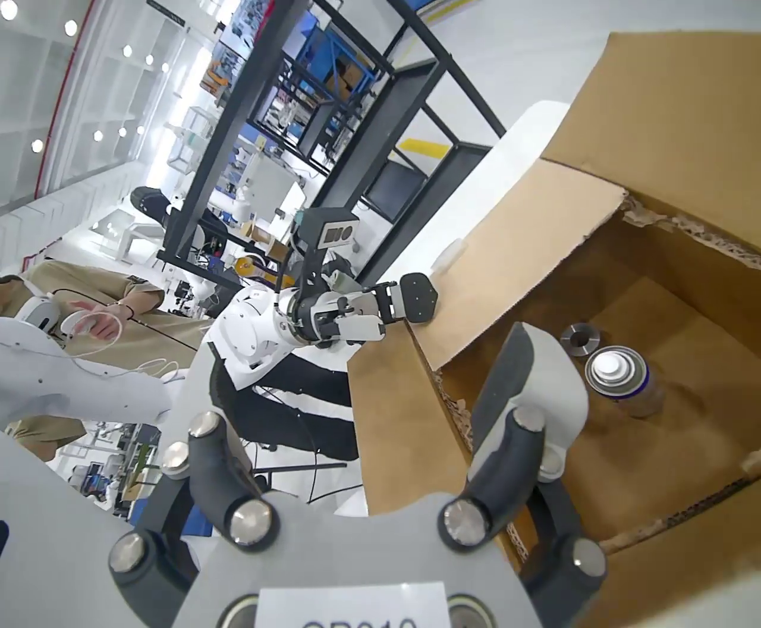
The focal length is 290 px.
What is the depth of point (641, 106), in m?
0.206
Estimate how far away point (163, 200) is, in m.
1.389
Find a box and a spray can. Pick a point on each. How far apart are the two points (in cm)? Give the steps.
Box: at (630, 216), depth ≈ 21.6 cm
Spray can: at (619, 373), depth ≈ 22.7 cm
Gap across the image ≈ 12.6 cm
Depth gap = 22.7 − 21.6 = 1.1 cm
Straight-line distance = √(gap across the image² + depth gap²) = √(12.6² + 1.1²) = 12.6 cm
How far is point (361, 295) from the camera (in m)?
0.322
